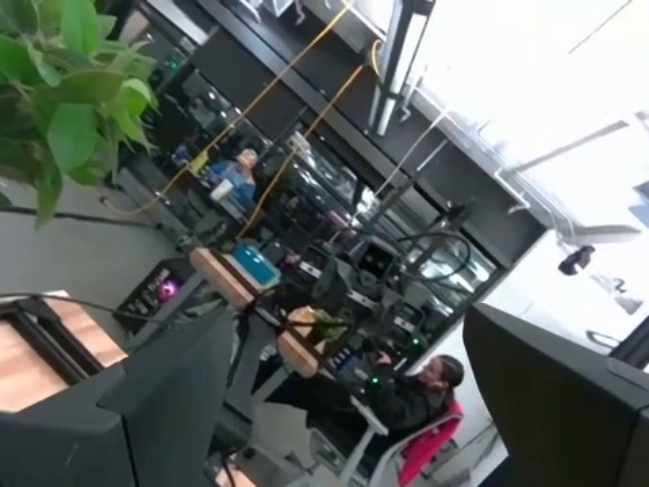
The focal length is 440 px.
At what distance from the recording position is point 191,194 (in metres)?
4.345

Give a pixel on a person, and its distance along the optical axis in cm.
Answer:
(423, 386), 226.5 cm

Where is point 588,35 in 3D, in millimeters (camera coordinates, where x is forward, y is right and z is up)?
(2604, 1536, 1208)

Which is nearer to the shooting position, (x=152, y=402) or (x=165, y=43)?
(x=152, y=402)

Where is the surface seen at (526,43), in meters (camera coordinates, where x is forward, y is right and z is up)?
(2.980, 1.349, 1.334)

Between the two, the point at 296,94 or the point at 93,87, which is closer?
the point at 93,87

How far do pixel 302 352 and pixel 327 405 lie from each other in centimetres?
42.2

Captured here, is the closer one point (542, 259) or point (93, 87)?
point (93, 87)

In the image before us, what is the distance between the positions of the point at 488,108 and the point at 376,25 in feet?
4.079

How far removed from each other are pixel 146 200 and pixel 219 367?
4846mm

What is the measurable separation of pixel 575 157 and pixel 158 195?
152.29 inches

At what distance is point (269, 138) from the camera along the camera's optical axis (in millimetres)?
4421

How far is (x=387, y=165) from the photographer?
453.6cm

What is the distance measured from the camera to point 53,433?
0.044 meters

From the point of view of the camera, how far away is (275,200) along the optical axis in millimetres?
4397

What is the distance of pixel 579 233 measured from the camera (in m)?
4.294

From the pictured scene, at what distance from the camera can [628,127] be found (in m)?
2.933

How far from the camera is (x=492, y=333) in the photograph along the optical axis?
0.304ft
